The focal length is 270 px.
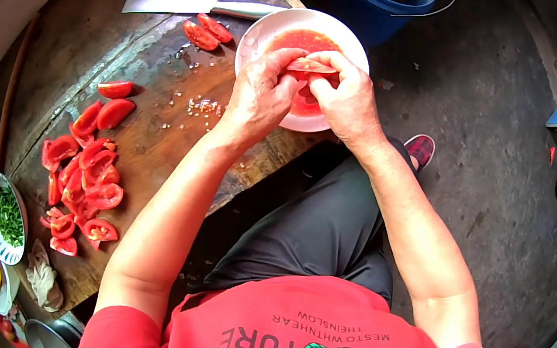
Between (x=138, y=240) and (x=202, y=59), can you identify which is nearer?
(x=138, y=240)

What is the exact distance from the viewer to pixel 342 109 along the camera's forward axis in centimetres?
25.8

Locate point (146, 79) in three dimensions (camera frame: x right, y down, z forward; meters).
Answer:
(-0.203, -0.152, 0.367)

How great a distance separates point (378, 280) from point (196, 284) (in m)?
0.281

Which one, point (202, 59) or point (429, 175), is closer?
point (202, 59)

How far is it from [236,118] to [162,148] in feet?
0.588

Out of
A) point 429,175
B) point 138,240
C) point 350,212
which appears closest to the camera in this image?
point 138,240

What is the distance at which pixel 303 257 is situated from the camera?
352mm

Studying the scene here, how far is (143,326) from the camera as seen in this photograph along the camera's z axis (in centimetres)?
19.3

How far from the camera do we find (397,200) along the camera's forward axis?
10.18 inches

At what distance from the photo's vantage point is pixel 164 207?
245 mm

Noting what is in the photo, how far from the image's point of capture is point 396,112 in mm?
962

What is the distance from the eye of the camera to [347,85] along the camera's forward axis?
26.0 cm

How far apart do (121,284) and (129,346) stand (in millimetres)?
73

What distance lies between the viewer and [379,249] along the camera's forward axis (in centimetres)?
38.8

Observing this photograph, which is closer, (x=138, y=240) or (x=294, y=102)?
(x=138, y=240)

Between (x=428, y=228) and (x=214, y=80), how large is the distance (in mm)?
341

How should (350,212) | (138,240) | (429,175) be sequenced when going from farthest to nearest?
(429,175) > (350,212) > (138,240)

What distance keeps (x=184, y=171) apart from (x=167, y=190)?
0.087ft

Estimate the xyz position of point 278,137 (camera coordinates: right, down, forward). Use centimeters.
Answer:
(0.1, -5.3, 38.2)

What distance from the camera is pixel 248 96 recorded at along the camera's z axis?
0.251m

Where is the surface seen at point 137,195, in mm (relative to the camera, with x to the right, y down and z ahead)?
(-220, 31, 380)

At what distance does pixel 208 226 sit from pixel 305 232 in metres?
0.715
